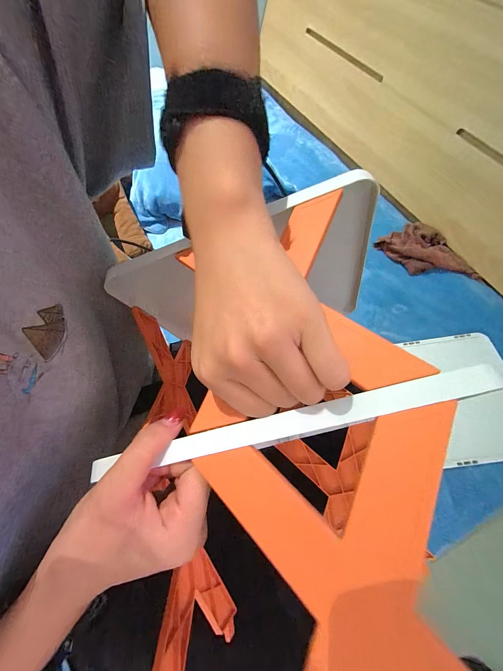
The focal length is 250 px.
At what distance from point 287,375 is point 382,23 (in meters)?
0.95

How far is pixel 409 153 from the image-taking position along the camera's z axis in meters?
0.63

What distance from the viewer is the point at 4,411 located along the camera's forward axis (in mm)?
166

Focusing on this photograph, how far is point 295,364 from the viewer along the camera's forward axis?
0.12 meters

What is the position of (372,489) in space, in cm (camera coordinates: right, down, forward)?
(5.8, 7.3, 11.7)

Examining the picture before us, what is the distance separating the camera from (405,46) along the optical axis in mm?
578

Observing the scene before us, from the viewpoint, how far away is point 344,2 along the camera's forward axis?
63.0 cm

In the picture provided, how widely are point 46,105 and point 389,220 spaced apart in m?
0.76

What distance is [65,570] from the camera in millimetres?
131

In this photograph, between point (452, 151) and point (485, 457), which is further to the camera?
point (452, 151)

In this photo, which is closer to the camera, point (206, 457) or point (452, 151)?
point (206, 457)

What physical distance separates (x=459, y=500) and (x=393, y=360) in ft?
1.49

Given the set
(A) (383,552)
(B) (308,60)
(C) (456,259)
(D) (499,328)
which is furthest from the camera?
(B) (308,60)

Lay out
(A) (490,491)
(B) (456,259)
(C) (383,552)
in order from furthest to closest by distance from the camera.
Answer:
1. (B) (456,259)
2. (A) (490,491)
3. (C) (383,552)

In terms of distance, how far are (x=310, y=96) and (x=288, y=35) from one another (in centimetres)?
20.2

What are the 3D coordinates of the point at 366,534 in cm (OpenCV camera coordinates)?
(5.2, 9.0, 11.1)

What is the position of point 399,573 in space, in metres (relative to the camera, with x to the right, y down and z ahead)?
(0.062, 0.100, 0.103)

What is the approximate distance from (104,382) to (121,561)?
0.522 feet

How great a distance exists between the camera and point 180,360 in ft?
1.11

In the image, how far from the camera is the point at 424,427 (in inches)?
4.64

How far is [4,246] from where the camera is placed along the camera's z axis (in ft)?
0.47
